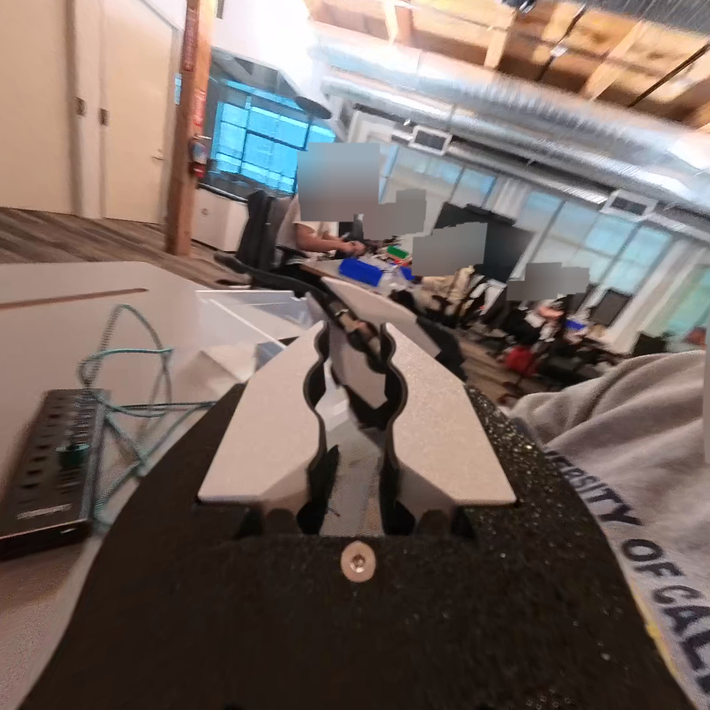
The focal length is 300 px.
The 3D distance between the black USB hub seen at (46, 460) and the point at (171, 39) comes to 5.7m.
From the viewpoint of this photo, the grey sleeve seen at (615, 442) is 0.3m away.
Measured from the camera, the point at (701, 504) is 0.2m away.
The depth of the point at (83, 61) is 3.0m.
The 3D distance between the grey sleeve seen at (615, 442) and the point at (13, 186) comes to 4.8m.
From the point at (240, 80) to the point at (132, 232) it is 3.1m.
